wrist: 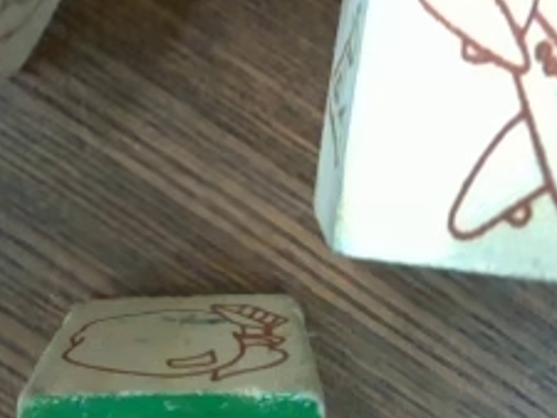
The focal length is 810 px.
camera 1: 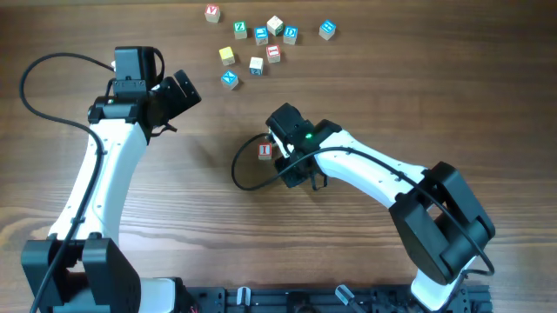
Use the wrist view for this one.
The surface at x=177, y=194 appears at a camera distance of 4.1 inches.
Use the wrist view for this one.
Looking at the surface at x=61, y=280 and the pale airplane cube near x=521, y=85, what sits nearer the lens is the pale airplane cube near x=521, y=85.
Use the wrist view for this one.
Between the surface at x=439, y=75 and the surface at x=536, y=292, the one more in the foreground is the surface at x=439, y=75.
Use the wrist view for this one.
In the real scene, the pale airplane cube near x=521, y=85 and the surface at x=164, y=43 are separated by 1.8 inches, point to point.
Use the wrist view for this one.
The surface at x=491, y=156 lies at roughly 2.9 inches from the camera.
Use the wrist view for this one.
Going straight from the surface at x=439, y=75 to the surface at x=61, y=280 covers 2.3 inches.
